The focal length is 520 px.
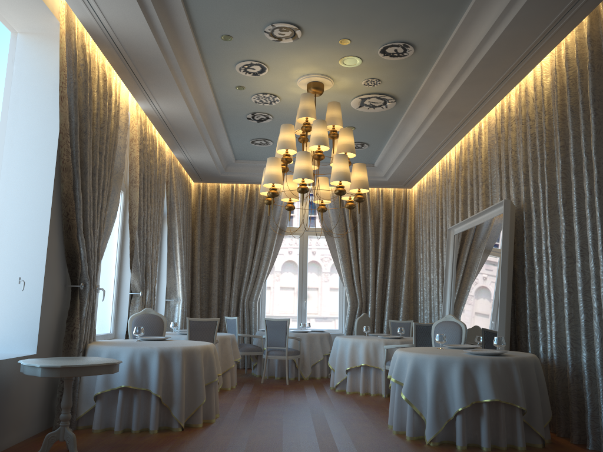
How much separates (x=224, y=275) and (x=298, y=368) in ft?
10.0

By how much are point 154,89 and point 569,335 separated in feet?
18.7

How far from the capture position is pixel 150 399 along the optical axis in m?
5.30

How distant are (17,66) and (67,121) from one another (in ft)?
2.84

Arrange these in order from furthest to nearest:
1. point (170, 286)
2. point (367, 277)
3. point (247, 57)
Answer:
point (367, 277) → point (170, 286) → point (247, 57)

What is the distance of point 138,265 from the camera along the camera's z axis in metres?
7.77

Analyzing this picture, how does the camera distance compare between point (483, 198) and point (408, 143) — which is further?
point (408, 143)

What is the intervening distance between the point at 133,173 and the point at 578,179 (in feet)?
18.8

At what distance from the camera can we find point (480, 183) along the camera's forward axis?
308 inches

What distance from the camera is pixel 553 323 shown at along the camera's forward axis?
5594 mm

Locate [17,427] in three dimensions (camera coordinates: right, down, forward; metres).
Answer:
(-2.53, 1.80, 4.66)

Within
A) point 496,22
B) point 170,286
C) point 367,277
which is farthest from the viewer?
point 367,277

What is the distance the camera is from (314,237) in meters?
18.6

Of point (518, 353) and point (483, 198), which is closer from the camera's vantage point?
point (518, 353)

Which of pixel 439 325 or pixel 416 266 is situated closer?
pixel 439 325

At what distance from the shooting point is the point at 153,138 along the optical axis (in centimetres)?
847

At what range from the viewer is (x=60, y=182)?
5.40 metres

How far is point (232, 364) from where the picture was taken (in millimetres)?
8186

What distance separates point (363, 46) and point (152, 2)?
244cm

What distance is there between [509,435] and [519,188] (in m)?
3.14

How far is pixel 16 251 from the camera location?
513 cm

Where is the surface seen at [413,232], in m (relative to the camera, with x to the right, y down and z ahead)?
(2.56, 0.14, 11.98)

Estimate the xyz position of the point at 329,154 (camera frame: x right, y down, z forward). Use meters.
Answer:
(0.55, -1.42, 10.36)
